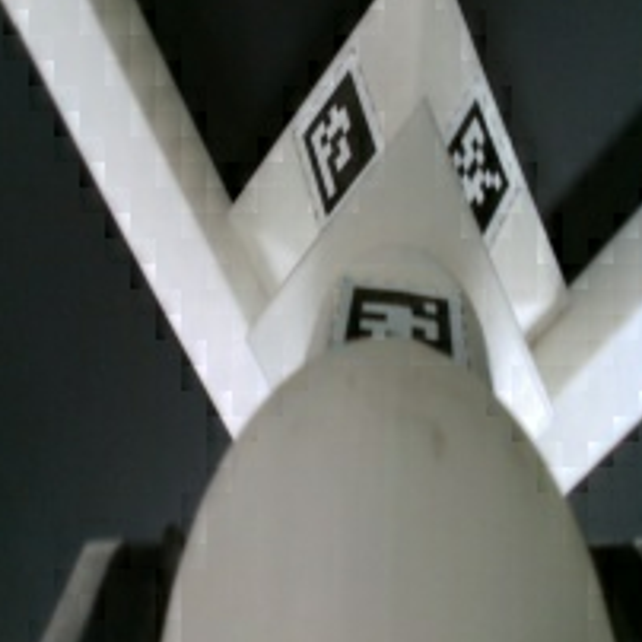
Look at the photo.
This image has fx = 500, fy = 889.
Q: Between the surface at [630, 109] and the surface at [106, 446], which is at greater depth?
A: Measured from the camera, the farther of the surface at [630, 109] and the surface at [106, 446] is the surface at [106, 446].
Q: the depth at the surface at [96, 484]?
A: From where the picture was taken, the surface at [96, 484] is about 215 millimetres away.
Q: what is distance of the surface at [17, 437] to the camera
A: Relative to the camera, the surface at [17, 437] sits at a depth of 214 millimetres.
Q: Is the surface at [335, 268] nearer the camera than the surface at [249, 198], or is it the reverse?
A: Comparing the surface at [335, 268] and the surface at [249, 198], the smaller distance from the camera belongs to the surface at [335, 268].
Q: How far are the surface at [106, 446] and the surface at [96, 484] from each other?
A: Measured point to point, the surface at [106, 446] and the surface at [96, 484] are 12 millimetres apart.
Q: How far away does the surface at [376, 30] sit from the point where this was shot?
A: Measured from the camera, the surface at [376, 30] is 156 millimetres away.
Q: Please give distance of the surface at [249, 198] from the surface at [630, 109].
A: The surface at [249, 198] and the surface at [630, 109] sit about 130 millimetres from each other.
